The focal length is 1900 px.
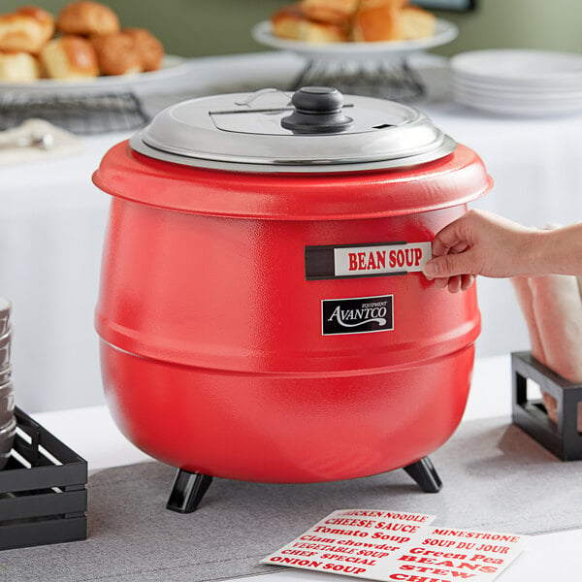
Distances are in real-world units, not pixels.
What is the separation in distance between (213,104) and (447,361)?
34 centimetres

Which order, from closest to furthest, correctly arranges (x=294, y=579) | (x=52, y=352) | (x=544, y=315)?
(x=294, y=579) < (x=544, y=315) < (x=52, y=352)

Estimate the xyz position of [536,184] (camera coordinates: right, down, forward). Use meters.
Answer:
(0.48, -0.21, 3.72)

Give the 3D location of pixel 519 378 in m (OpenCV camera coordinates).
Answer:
(0.24, 0.09, 2.00)

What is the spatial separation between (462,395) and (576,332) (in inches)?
8.6

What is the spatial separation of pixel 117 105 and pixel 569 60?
3.29 feet

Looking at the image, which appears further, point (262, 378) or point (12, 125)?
point (12, 125)

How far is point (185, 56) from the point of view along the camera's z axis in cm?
633

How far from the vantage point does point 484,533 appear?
1587 mm

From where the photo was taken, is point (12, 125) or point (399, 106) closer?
point (399, 106)

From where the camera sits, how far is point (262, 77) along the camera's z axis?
15.5ft

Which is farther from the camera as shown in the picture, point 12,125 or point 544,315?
point 12,125

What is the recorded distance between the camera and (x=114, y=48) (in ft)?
12.1

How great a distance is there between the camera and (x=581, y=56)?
4.31 m

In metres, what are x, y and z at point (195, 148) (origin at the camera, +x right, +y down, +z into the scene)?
(-0.08, -0.12, 1.55)

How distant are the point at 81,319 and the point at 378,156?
184 centimetres

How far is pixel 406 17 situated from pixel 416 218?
2.62 meters

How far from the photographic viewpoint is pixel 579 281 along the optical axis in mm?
1899

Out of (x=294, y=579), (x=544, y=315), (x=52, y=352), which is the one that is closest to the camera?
(x=294, y=579)

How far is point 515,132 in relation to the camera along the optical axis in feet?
12.2

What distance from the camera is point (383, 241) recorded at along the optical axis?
1.52 meters

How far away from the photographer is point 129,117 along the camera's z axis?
3919mm

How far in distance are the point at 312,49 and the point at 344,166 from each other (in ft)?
8.11
